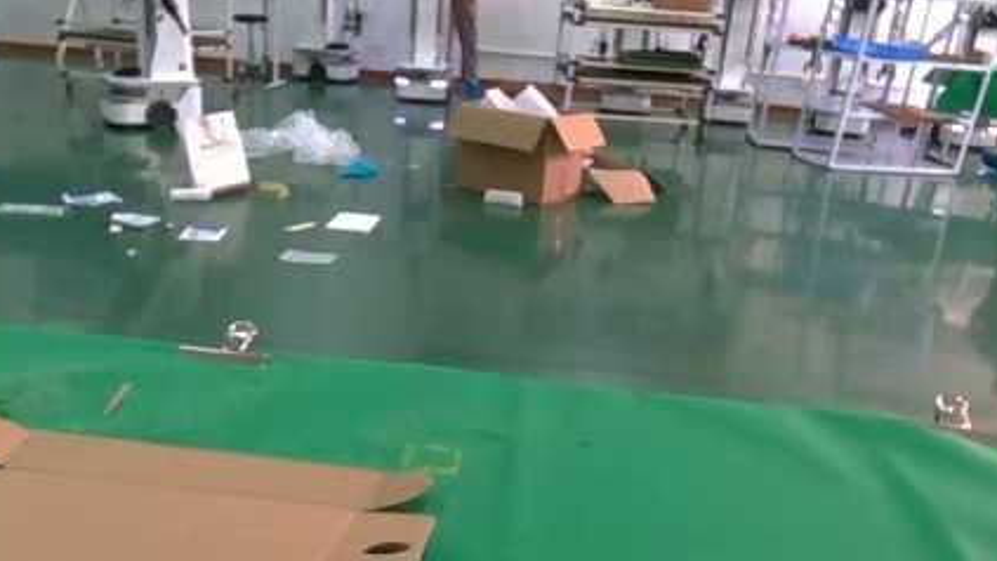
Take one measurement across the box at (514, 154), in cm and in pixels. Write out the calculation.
Real span: about 57.0 cm
Edge pixels: (458, 148), (584, 162)
Span in the image = sqrt((584 - 458)^2 + (162 - 148)^2) = 127 px
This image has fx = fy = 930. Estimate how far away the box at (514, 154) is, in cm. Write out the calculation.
Depth = focal length * real span / span in the image = 930 * 57.0 / 127 = 417.4 cm
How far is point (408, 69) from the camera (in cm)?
551.3
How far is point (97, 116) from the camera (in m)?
4.827
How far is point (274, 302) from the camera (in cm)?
291.2
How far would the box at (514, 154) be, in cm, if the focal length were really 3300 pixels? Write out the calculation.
Depth = focal length * real span / span in the image = 3300 * 57.0 / 127 = 1481.1 cm
